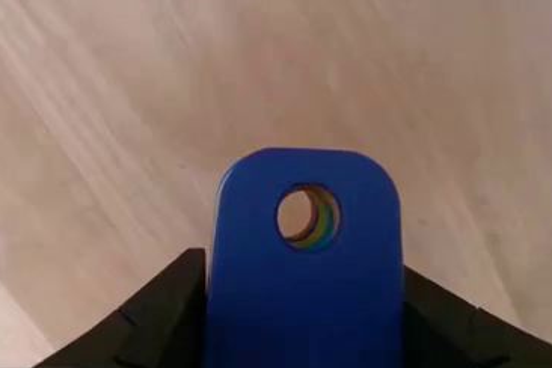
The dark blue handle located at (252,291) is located 30 mm from the end effector's fingertips.
